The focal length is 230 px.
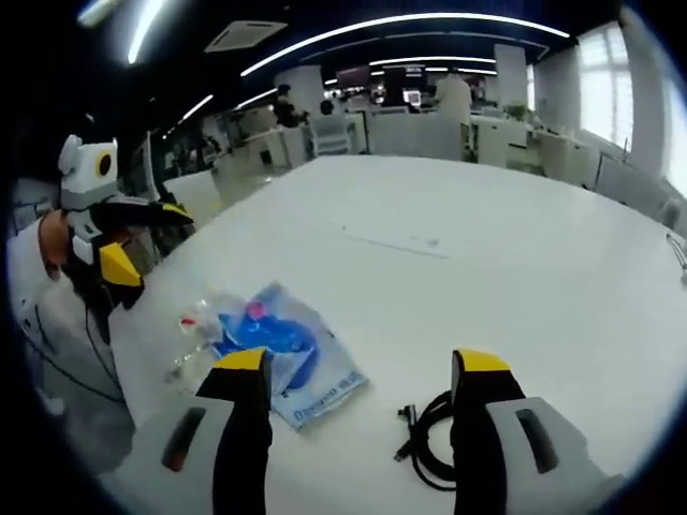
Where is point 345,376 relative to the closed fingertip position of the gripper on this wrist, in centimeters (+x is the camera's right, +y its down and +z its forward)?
(-2.3, 8.8, 10.6)

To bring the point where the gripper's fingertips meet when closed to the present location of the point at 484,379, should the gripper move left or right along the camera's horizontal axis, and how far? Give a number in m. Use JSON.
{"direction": "right", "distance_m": 0.039}

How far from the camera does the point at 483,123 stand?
6.883ft

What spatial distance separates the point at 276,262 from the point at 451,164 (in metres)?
0.71

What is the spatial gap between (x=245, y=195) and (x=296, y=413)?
3437 mm

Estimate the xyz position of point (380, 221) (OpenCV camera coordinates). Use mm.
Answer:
(57, -67, 502)

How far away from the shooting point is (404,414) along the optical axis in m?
0.19

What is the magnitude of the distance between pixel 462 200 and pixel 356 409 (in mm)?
527

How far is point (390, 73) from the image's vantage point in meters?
2.45

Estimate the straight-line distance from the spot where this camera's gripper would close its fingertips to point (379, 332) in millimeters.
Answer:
166

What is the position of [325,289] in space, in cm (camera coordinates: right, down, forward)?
(-4.7, 6.1, 36.2)

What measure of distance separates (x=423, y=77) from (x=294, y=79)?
3.13 meters

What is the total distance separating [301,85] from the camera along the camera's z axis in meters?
4.00

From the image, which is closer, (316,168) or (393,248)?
(393,248)

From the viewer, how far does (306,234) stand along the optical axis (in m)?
0.51

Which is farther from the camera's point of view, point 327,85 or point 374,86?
point 327,85

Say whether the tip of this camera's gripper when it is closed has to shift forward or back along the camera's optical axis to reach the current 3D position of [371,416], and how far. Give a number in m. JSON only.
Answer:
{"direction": "forward", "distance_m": 0.068}

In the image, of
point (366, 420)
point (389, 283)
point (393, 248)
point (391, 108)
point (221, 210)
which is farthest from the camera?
point (391, 108)

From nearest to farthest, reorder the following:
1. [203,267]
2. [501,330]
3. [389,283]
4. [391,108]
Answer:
[501,330]
[389,283]
[203,267]
[391,108]

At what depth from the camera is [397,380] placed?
0.23 m

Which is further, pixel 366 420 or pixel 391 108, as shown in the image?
pixel 391 108

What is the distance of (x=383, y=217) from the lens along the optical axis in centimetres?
51.4

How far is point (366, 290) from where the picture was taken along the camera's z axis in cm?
34.8

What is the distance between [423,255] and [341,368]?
239 mm

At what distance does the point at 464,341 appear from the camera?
248 millimetres

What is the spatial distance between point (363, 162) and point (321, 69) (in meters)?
4.71

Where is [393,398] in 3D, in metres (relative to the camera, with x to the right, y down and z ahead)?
(0.042, 0.162, 0.210)
